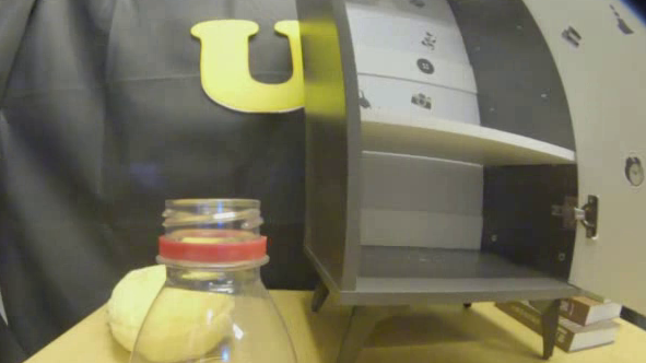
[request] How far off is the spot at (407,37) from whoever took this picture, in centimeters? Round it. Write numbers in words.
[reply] seventy-three centimetres
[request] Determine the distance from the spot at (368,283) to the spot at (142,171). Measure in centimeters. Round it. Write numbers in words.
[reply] fifty-nine centimetres
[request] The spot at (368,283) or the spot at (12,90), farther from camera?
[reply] the spot at (12,90)
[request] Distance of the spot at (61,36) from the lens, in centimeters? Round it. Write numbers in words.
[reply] seventy centimetres
